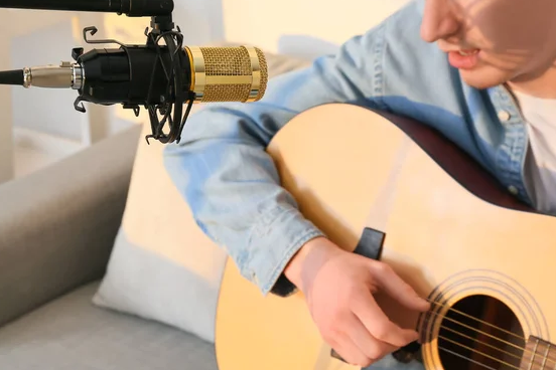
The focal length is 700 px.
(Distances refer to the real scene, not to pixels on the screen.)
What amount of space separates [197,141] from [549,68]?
476 mm

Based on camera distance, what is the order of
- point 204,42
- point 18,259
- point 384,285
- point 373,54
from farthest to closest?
1. point 204,42
2. point 18,259
3. point 373,54
4. point 384,285

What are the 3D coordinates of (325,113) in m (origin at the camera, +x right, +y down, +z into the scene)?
(0.06, -0.09, 0.89)

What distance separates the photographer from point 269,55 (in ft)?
4.01

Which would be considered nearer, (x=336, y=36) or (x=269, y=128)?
(x=269, y=128)

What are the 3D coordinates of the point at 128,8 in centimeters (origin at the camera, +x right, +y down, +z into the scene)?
(-9, -11, 42)

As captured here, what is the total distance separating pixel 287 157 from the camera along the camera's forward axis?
0.93 metres

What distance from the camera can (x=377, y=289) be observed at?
2.61ft

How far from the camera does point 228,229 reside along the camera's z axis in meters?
0.93

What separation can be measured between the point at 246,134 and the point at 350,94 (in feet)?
0.50

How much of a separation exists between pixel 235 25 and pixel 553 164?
2.57ft

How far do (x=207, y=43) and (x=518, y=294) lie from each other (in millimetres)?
882

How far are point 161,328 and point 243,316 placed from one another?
0.29 m

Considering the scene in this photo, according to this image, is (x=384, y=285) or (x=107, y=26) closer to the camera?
(x=384, y=285)

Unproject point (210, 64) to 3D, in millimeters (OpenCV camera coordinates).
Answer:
(-42, -75, 436)

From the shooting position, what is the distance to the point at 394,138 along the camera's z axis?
0.83 meters

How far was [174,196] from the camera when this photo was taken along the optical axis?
3.79ft

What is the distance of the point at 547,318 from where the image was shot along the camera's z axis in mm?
701

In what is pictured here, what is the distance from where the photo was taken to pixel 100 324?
46.2 inches

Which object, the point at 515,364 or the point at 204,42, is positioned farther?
the point at 204,42

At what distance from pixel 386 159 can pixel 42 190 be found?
66 centimetres

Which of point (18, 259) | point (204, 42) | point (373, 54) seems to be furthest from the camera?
point (204, 42)

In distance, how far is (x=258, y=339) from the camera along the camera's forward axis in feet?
3.00
